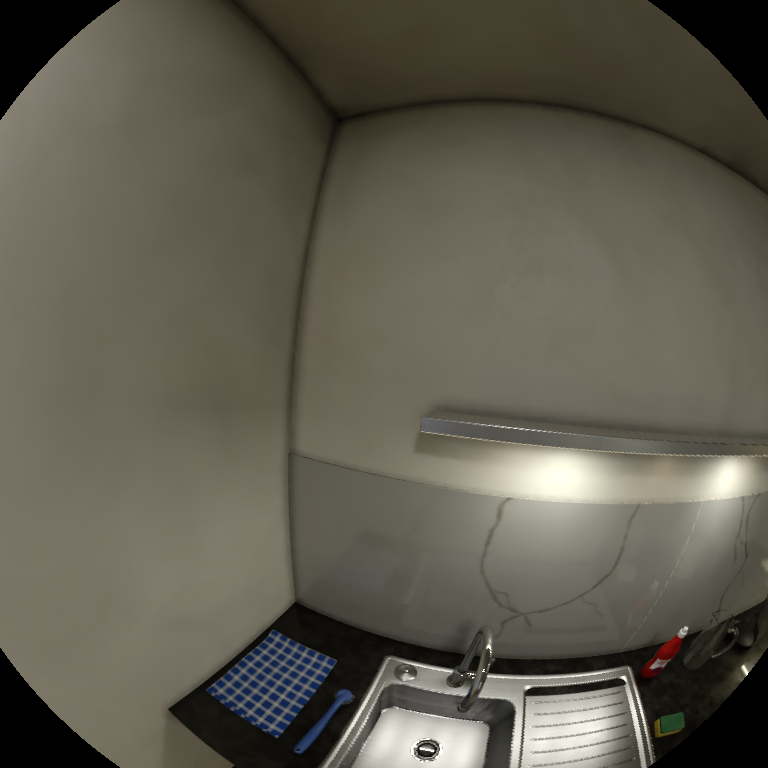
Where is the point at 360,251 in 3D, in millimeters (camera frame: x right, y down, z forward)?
(-61, -341, 667)

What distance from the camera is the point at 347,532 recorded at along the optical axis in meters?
0.685

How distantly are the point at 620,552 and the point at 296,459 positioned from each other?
91.7cm

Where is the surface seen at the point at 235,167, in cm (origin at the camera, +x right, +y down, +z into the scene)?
(-31.7, -46.2, 41.3)

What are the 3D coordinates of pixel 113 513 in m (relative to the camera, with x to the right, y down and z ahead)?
(-0.439, 0.210, 0.268)

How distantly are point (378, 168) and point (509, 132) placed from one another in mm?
407

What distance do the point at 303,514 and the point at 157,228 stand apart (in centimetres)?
77.9

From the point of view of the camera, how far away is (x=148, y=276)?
0.318 meters

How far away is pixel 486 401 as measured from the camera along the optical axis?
22.58 inches

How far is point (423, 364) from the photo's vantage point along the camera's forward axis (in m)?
0.619

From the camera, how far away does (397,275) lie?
0.635m

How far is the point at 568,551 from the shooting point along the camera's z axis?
0.491 meters

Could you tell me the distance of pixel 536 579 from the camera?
514 millimetres

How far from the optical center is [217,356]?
491mm

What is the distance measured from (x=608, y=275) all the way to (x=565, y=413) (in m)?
0.339

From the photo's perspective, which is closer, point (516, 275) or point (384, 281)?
point (516, 275)

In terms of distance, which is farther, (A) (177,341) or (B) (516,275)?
(B) (516,275)

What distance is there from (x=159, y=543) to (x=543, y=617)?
944 mm

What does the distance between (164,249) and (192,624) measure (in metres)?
0.785

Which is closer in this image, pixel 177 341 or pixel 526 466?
pixel 177 341

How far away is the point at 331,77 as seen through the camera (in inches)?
18.72
